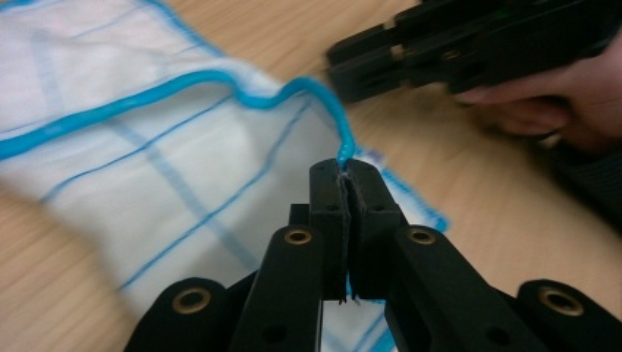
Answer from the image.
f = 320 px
**Question:** Determine the distance from the surface at column 339, row 68 to the surface at column 383, row 324.
**Answer:** 5.2 inches

**Question:** Determine the distance from the surface at column 112, row 245 to the surface at column 486, row 87.
**Answer:** 7.5 inches

**Question:** Determine the distance from the surface at column 511, row 245 to the surface at column 330, row 150.
**Answer:** 4.6 inches

